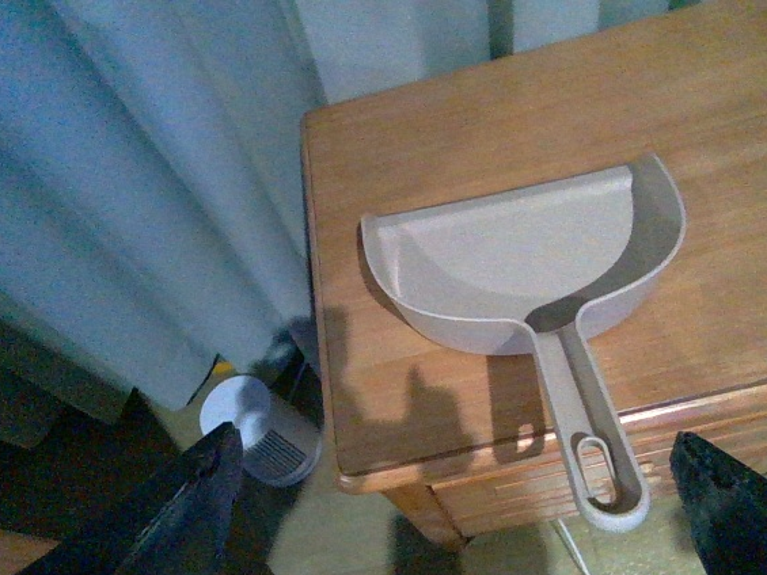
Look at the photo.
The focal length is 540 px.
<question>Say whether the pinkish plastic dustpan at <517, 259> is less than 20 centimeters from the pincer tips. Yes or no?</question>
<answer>No.</answer>
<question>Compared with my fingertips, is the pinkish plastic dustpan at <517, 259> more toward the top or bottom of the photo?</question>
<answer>Top.</answer>
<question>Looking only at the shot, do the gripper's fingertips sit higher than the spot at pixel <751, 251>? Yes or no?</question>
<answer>No.</answer>
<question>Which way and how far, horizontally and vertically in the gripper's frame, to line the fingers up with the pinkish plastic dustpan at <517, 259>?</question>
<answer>Right: 7.6 centimeters and down: 9.0 centimeters.</answer>
